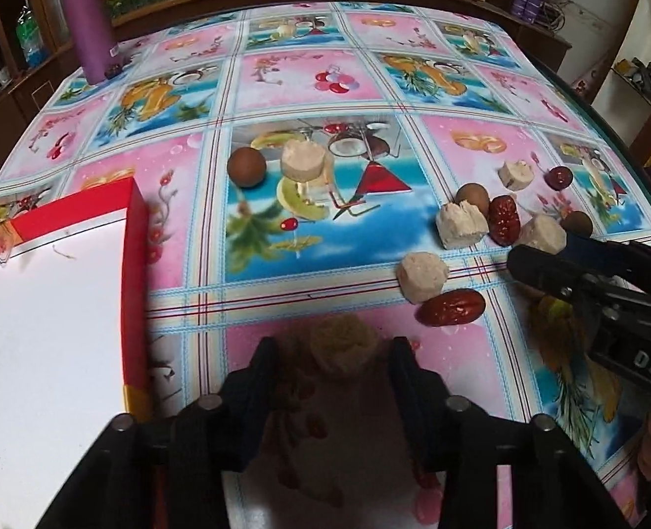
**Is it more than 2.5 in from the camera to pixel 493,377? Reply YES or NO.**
YES.

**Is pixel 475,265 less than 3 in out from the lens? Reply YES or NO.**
NO.

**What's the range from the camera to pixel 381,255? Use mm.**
149 mm.

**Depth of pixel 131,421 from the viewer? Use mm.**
66 mm.

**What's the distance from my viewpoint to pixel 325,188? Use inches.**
7 in.

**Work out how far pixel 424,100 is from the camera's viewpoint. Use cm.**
23 cm.

